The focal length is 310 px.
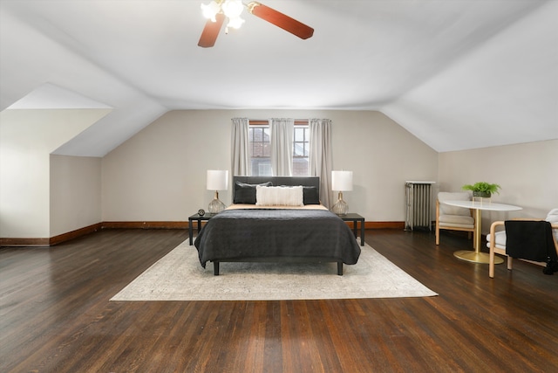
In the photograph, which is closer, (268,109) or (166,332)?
(166,332)

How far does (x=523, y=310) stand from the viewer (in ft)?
8.75

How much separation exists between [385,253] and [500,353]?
248cm

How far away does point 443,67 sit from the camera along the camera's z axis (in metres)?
3.77

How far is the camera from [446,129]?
536 centimetres

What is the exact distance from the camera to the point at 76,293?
307 cm

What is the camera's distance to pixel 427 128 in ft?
18.9

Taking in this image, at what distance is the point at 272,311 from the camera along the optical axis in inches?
106

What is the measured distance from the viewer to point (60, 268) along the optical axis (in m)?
3.81

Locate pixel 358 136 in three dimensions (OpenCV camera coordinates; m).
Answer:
(1.67, -1.04, 6.42)

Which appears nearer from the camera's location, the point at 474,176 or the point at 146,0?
the point at 146,0

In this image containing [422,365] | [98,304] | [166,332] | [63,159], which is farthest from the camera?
[63,159]

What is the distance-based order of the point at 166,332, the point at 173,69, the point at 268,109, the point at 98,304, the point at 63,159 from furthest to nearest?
the point at 268,109
the point at 63,159
the point at 173,69
the point at 98,304
the point at 166,332

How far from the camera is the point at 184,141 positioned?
6.41 meters

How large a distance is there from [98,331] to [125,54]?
2836mm

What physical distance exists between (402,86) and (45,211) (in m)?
5.95

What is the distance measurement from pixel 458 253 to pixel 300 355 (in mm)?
3406

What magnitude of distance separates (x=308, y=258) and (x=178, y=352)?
5.88 ft

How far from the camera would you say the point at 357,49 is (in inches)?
131

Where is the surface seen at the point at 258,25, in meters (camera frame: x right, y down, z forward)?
(-0.19, -1.49, 2.86)

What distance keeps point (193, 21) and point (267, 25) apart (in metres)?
0.67

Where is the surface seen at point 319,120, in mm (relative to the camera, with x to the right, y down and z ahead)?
(831, -1359, 6305)

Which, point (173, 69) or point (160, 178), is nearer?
point (173, 69)
